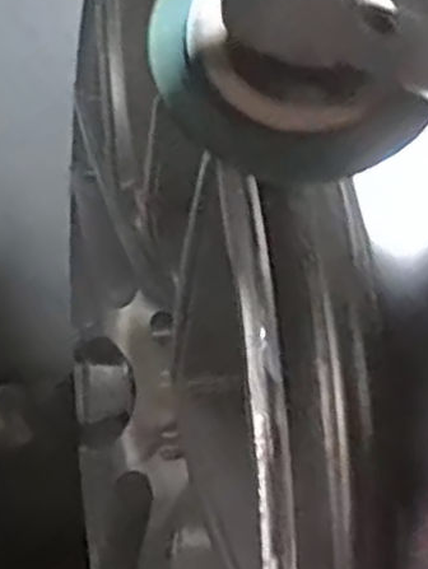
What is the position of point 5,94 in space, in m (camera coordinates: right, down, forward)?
(-0.185, -0.169, 0.747)

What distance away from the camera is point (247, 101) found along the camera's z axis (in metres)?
0.264

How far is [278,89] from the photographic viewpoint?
264mm

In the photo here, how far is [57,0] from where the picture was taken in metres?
0.708

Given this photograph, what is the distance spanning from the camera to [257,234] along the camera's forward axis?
0.858 ft

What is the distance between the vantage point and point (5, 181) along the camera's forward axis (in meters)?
0.792

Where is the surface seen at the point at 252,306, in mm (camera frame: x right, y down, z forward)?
(11, 6, 253)

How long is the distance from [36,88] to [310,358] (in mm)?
552

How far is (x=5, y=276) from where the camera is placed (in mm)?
885

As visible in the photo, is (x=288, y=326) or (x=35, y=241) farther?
(x=35, y=241)

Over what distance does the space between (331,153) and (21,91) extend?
1.781 feet

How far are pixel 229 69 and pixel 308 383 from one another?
3.99 inches

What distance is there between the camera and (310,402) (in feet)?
0.886

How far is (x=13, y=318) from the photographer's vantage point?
928mm

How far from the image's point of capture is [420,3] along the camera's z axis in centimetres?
19.4

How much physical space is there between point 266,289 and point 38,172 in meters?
0.574

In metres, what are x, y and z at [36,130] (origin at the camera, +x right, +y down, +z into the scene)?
(-0.162, -0.141, 0.770)

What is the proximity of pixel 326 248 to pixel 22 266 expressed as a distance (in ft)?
2.087

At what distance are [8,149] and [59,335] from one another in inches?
9.56
